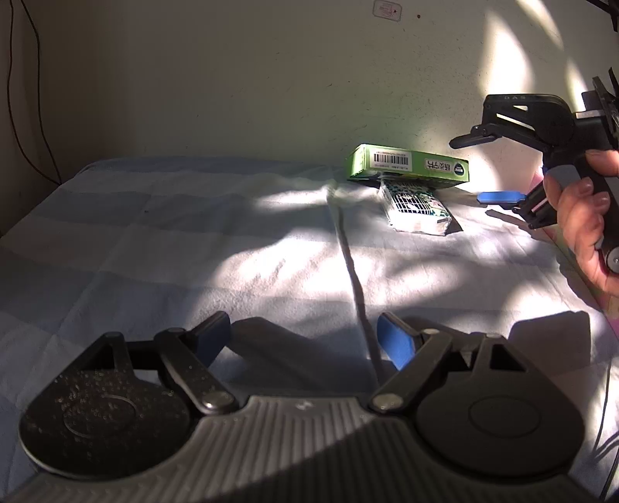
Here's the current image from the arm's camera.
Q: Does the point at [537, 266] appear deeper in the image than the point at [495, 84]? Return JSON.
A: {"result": false}
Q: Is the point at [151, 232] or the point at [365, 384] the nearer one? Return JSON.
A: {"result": "point at [365, 384]"}
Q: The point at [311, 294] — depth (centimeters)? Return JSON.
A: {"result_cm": 18.7}
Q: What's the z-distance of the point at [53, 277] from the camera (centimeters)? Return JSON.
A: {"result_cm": 17.1}
